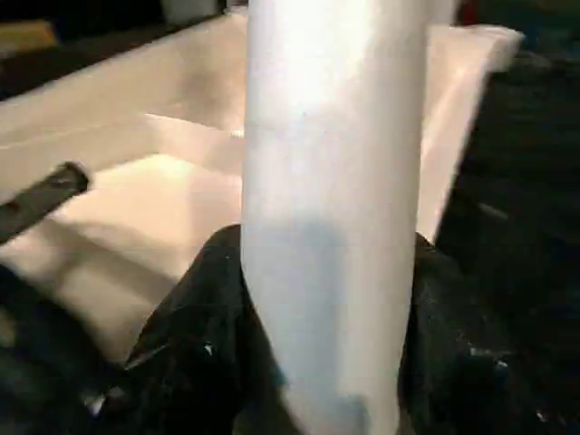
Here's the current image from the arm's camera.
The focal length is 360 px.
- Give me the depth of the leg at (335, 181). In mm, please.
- 68 mm.
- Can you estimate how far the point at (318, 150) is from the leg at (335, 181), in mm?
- 7 mm.
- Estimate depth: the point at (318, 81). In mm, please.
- 65 mm.
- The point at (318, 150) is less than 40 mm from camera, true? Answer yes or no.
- No.
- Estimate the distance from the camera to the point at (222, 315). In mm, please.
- 67 mm.
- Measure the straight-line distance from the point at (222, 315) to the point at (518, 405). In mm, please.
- 50 mm.
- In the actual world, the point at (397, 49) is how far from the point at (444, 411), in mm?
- 68 mm.
